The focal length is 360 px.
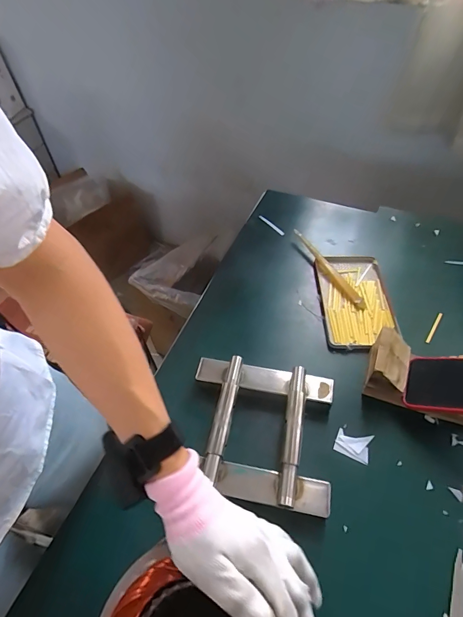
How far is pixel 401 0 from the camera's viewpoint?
0.90 metres

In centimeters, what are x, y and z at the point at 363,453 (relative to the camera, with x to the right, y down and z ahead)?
(17.3, 19.0, 46.9)

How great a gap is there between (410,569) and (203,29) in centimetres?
135.1

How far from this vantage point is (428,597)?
0.37m

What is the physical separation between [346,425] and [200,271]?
74.5cm

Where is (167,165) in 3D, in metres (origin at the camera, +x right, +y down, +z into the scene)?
(-0.274, -0.613, 1.529)

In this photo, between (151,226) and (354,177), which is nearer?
(354,177)

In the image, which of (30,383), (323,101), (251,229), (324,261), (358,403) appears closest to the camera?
(30,383)

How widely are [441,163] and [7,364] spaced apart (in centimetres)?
122.3

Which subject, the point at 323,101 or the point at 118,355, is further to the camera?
the point at 323,101

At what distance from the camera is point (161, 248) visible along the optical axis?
1722 millimetres

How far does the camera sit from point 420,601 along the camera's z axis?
14.66 inches

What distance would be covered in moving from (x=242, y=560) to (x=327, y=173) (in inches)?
53.84

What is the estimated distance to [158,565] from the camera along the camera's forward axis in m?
0.28

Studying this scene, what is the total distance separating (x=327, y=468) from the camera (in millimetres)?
457

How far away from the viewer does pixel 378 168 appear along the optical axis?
4.088 feet

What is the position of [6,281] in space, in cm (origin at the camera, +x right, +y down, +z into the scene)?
(-17.2, -2.1, 27.4)

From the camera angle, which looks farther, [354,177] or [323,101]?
[354,177]

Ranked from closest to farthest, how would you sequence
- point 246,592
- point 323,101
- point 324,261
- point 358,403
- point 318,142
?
point 246,592, point 358,403, point 324,261, point 323,101, point 318,142

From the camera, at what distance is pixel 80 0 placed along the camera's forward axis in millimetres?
1177

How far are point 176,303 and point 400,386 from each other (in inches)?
26.10

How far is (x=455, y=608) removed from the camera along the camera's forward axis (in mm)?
367

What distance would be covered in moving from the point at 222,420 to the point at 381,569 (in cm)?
23.6
